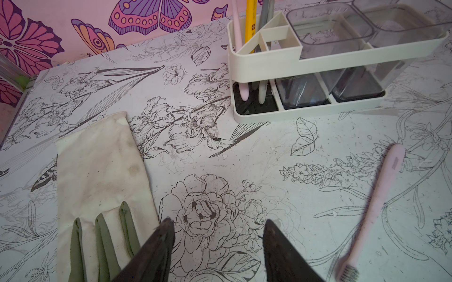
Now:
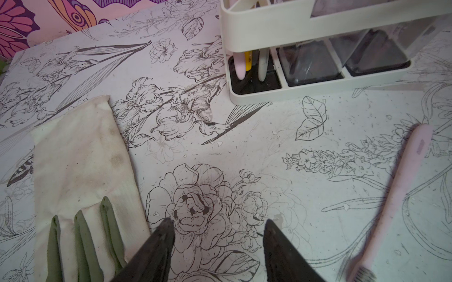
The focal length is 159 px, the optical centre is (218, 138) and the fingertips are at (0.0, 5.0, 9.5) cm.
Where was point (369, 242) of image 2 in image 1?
[354, 244]
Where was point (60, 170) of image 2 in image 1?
[81, 177]
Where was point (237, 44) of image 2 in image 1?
[242, 77]
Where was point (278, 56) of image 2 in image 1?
[275, 83]
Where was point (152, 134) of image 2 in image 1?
[165, 147]
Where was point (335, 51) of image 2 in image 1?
[323, 80]
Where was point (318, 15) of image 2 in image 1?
[305, 58]
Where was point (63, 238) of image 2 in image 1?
[85, 238]
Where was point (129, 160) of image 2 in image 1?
[145, 170]
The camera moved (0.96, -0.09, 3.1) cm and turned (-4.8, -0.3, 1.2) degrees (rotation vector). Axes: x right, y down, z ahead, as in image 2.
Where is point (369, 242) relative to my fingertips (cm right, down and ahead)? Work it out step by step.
Same point in image 1: (354, 244)
Lens distortion: small
With the camera's turn undone = (354, 244) rotated by (4.8, 0.3, -1.2) degrees = (351, 223)
Parallax in y = 223 - 242 = -19 px
Pixels from centre = 223 - 138 = 85 px
Depth = (focal length * move down - pixels from centre * move ahead) / parallax = (159 * (-0.09) - 85 * 3.1) / (-19) = (-14.31 - 263.5) / (-19) = -277.81 / (-19) = 14.6 cm
Right of the camera: about 14.0 cm
Down from the camera: about 9.0 cm
Offset = (right, down, depth) - fingertips = (14.0, 9.0, 14.6) - (0.0, 5.0, 9.5) = (14.0, 4.0, 5.1) cm
Between the fingers? no
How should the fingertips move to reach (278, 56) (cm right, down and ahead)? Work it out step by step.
Same point in image 1: (275, 83)
Lens distortion: small, but non-square pixels can throw off triangulation
Depth by eye: about 23.2 cm
Right of the camera: about 8.8 cm
Down from the camera: about -11.2 cm
Offset = (right, down, depth) - fingertips = (8.8, -11.2, 23.2) - (0.0, 5.0, 9.5) = (8.8, -16.2, 13.7) cm
Between the fingers? no
